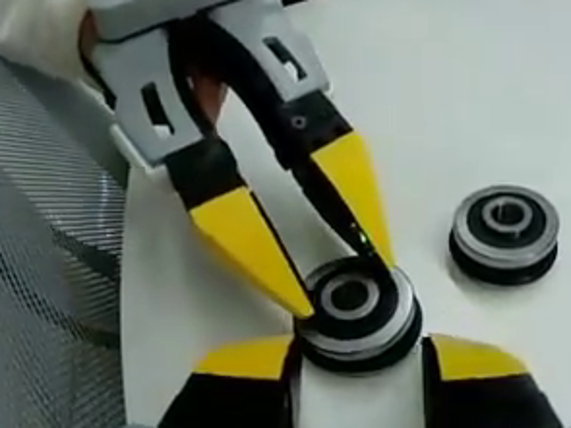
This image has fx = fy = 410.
Can you tell how far the point at [424, 169] is from the camera in metres? Just the number.
Answer: 0.202
the point at [289, 62] or the point at [240, 380] nearer to camera
Answer: point at [240, 380]
closest to cam between the point at [318, 413] and the point at [26, 334]?
Answer: point at [318, 413]
Is it the point at [479, 33] or the point at [459, 326] that's farther from the camera?
Answer: point at [479, 33]
Give me the direct distance from the point at [26, 334] to the point at [424, 169]. Use metres. Just the number.
Answer: 0.221
What is the Euclidean distance between the point at [289, 62] and the point at [240, 380] in metres? Just the number.
Answer: 0.117
